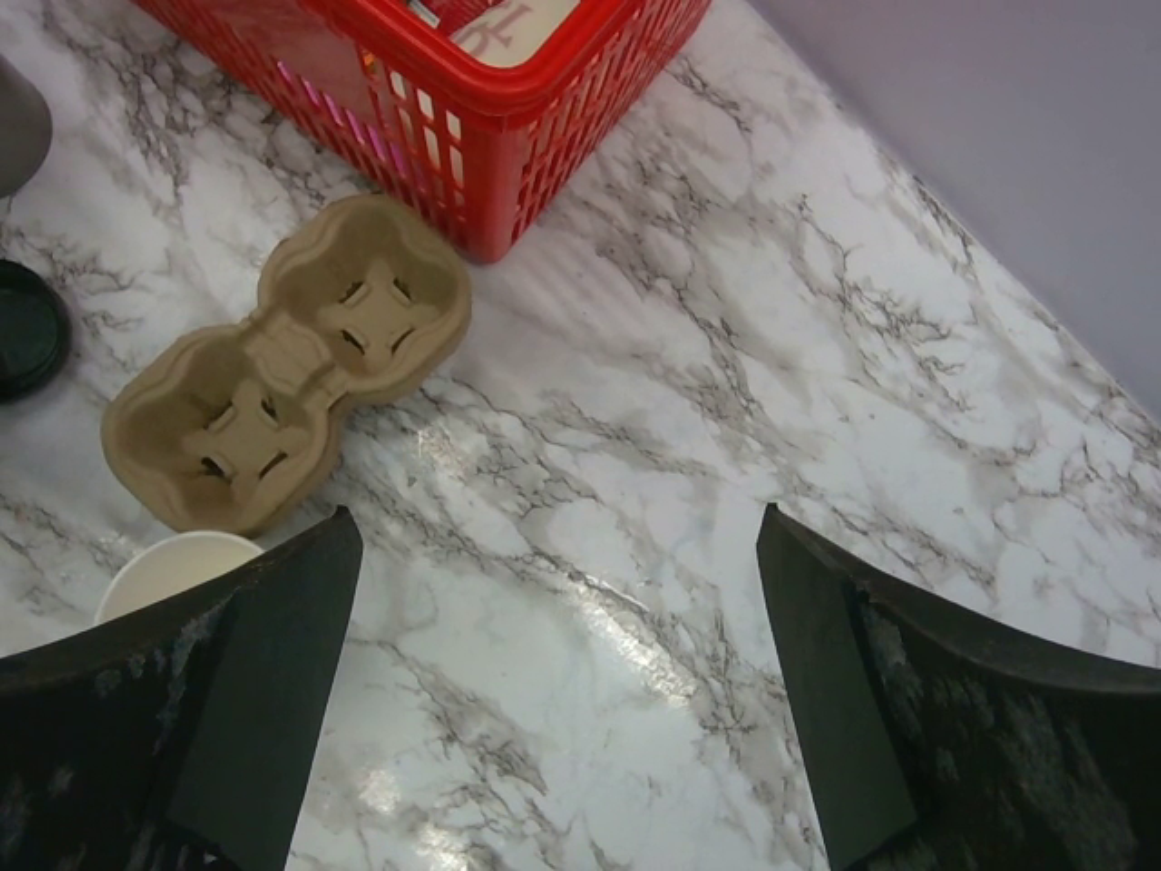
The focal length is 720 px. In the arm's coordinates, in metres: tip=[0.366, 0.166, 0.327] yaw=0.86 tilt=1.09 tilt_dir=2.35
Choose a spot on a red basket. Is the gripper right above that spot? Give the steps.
Red basket: at (369, 107)
Spot straight below the gripper: (508, 574)
Gap right in the image ≈ -0.077 m
Gap up in the image ≈ 0.226 m
Image right, in the arm's axes = (cos(yaw), sin(yaw)) = (cos(0.86), sin(0.86)) = (0.652, 0.758)
Image up, in the arm's axes = (-sin(yaw), cos(yaw)) = (-0.758, 0.652)
Move = gap right · image right + gap up · image up = -0.077 · (0.652, 0.758) + 0.226 · (-0.758, 0.652) = (-0.222, 0.089) m
Target = tip + move = (0.366, 0.166) + (-0.222, 0.089) = (0.144, 0.255) m
Length of the move = √((-0.222)² + 0.089²) = 0.239 m
Lined up (within 0.02 m)? 0.239 ≥ 0.02, so no
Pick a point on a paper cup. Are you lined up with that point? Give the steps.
Paper cup: at (184, 561)
Spot straight below the gripper: (508, 574)
Gap right in the image ≈ -0.156 m
Gap up in the image ≈ 0.004 m
Image right, in the arm's axes = (cos(yaw), sin(yaw)) = (cos(0.86), sin(0.86)) = (0.652, 0.758)
Image up, in the arm's axes = (-sin(yaw), cos(yaw)) = (-0.758, 0.652)
Move = gap right · image right + gap up · image up = -0.156 · (0.652, 0.758) + 0.004 · (-0.758, 0.652) = (-0.105, -0.116) m
Target = tip + move = (0.366, 0.166) + (-0.105, -0.116) = (0.261, 0.050) m
Length of the move = √((-0.105)² + (-0.116)²) = 0.156 m
Lined up (within 0.02 m)? 0.156 ≥ 0.02, so no
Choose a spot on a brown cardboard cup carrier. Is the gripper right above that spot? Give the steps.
Brown cardboard cup carrier: at (220, 436)
Spot straight below the gripper: (508, 574)
Gap right in the image ≈ -0.172 m
Gap up in the image ≈ 0.080 m
Image right, in the arm's axes = (cos(yaw), sin(yaw)) = (cos(0.86), sin(0.86)) = (0.652, 0.758)
Image up, in the arm's axes = (-sin(yaw), cos(yaw)) = (-0.758, 0.652)
Move = gap right · image right + gap up · image up = -0.172 · (0.652, 0.758) + 0.080 · (-0.758, 0.652) = (-0.173, -0.078) m
Target = tip + move = (0.366, 0.166) + (-0.173, -0.078) = (0.193, 0.088) m
Length of the move = √((-0.173)² + (-0.078)²) = 0.190 m
Lined up (within 0.02 m)? 0.190 ≥ 0.02, so no
